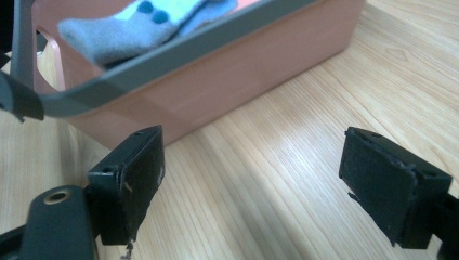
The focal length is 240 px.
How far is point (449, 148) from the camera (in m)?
0.159
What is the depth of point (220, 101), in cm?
18.6
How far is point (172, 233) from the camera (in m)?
0.159
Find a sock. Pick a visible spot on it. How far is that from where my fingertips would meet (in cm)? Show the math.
Where the fingertips would meet: pixel (247, 143), depth ≈ 11.2 cm
Sock: pixel (110, 39), depth ≈ 15.9 cm
Ahead = object depth - fingertip depth = 15.9 - 11.2 = 4.7 cm
Right of the fingertips ≈ -8.9 cm
Down from the fingertips ≈ -6.8 cm
Distance = √(ahead² + right² + down²) = √(4.7² + (-8.9)² + (-6.8)²) = 12.1 cm
